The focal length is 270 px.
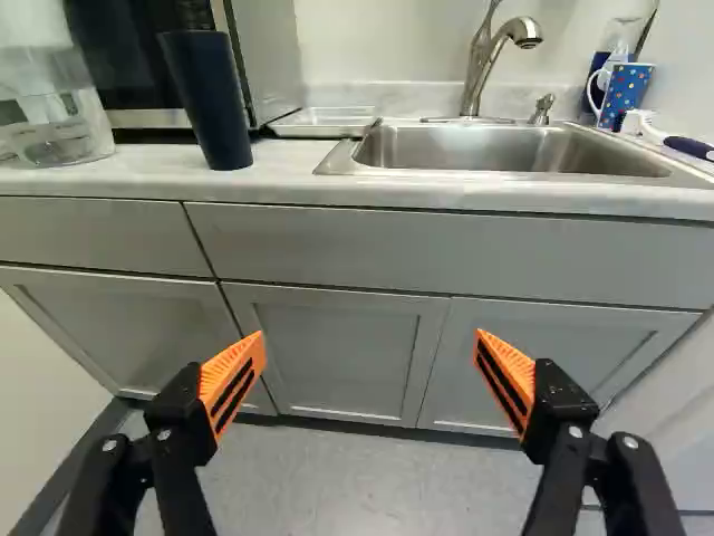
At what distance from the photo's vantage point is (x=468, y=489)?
0.805 metres

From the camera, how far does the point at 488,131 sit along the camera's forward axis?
72.2cm

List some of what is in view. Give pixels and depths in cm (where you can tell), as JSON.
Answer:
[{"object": "dark cup", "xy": [210, 102], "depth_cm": 36.4}, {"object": "cabinets", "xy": [334, 351], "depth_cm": 61.3}, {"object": "white tray", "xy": [325, 126]}, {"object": "dotted mug", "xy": [624, 95], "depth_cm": 62.8}, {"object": "shiny metal sink", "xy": [491, 147], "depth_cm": 74.2}, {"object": "pale table", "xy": [286, 168], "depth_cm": 43.5}]

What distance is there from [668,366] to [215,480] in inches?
48.84

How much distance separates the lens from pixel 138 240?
48.6 cm

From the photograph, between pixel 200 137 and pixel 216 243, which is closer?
pixel 200 137

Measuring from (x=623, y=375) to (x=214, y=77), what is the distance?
93.6 cm

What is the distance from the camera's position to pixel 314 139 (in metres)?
0.599

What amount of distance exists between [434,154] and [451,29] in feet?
1.091

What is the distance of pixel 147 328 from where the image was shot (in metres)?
0.622

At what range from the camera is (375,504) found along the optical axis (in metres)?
0.787

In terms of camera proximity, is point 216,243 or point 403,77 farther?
point 403,77

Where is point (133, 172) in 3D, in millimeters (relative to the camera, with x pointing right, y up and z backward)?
(-381, 175, -428)

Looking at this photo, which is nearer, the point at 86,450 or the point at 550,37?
the point at 550,37

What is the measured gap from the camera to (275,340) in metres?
0.612

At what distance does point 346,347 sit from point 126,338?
1.813ft

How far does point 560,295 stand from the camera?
469 mm

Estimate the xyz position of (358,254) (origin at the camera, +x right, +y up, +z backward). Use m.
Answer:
(-0.015, 0.044, -0.460)
